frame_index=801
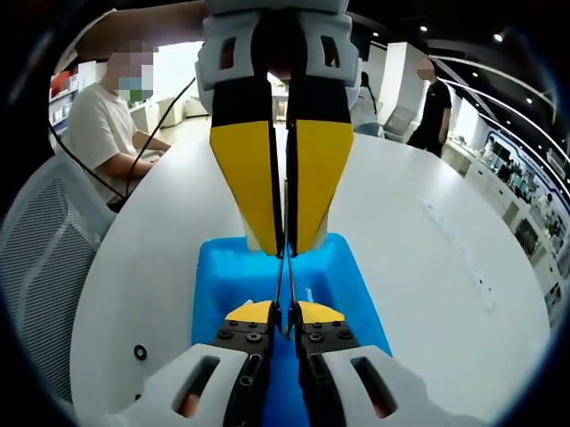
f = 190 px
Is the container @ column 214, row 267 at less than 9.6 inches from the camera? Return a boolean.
True
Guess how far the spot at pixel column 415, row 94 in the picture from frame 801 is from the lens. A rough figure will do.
Roughly 103 inches.
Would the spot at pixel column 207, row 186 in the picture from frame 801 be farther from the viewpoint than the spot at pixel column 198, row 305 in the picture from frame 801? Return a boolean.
True
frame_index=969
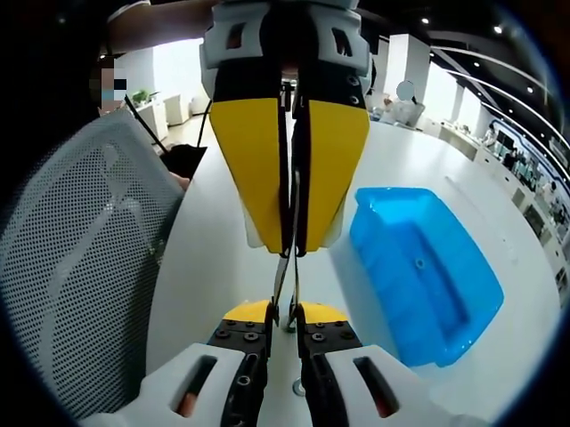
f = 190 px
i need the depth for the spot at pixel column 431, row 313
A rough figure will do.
Roughly 3 inches.
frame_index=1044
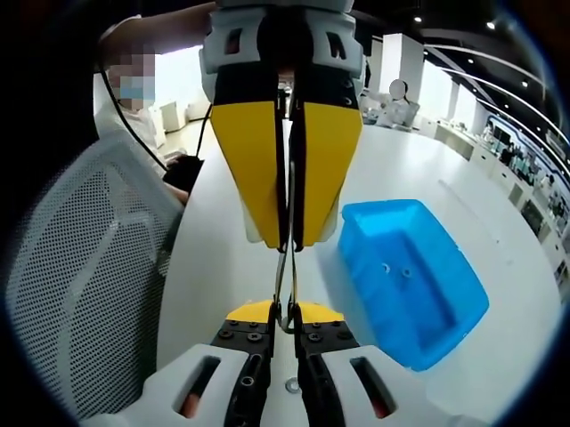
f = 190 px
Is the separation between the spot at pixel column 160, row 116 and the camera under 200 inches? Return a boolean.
True
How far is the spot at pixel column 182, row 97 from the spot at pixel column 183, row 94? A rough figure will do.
Roughly 3 inches.
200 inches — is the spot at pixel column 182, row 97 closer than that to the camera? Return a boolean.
True
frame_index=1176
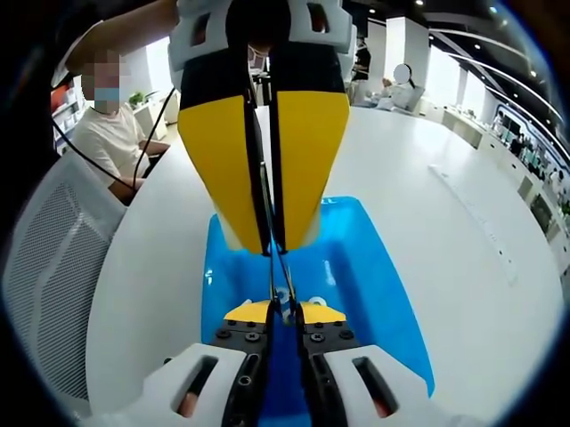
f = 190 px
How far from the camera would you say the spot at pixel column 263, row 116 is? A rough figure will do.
Roughly 19 inches.
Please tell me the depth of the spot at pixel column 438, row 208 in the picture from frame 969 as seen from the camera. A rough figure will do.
Roughly 7 inches.
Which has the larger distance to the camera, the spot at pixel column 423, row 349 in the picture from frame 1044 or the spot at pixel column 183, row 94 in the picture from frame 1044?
The spot at pixel column 183, row 94 in the picture from frame 1044.
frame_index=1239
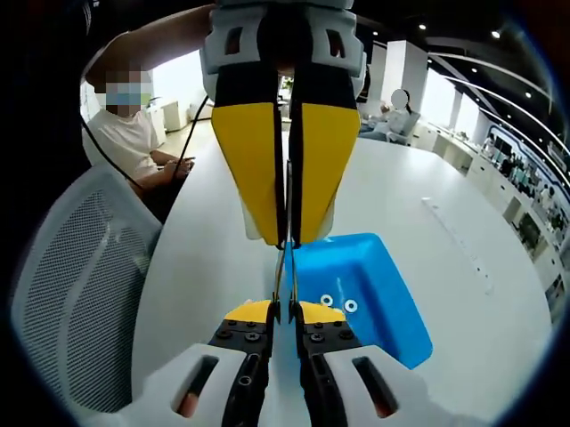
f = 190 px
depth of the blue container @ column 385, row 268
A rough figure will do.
Roughly 8 inches.
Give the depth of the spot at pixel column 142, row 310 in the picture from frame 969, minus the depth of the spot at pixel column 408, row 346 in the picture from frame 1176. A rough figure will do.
2 inches.
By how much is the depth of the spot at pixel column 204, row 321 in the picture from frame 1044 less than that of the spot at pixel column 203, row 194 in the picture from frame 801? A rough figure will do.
5 inches.
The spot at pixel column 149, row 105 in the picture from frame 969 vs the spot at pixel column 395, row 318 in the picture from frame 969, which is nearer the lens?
The spot at pixel column 395, row 318 in the picture from frame 969.
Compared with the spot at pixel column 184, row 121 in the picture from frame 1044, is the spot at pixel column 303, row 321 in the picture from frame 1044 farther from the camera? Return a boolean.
False
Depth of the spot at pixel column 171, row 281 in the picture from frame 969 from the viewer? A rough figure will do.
Roughly 6 inches.
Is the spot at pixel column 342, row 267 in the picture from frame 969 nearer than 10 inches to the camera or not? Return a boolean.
True
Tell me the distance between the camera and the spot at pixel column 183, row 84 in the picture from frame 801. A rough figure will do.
Roughly 112 inches.
